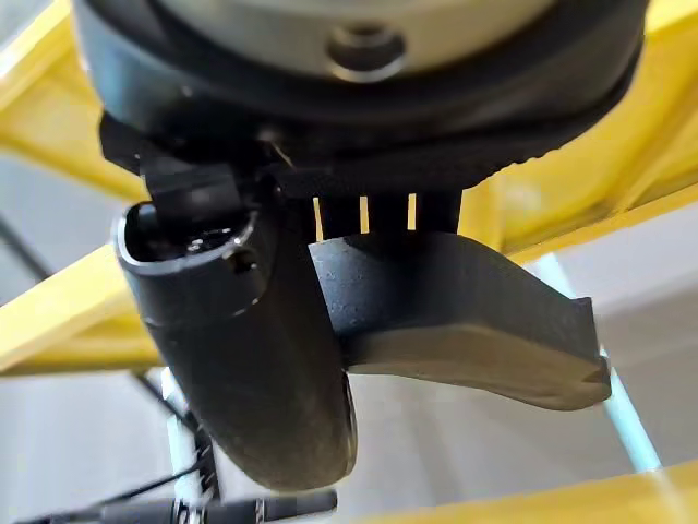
| pixel (233, 39) distance to camera | 4.2 centimetres. |
| camera range to pixel (134, 258) | 5.6 centimetres. |
| distance camera to pixel (413, 298) | 8.8 centimetres. |
| pixel (290, 421)/pixel (457, 382) farther from lens | Pixel (457, 382). |
| pixel (338, 344) camera distance | 8.1 centimetres. |
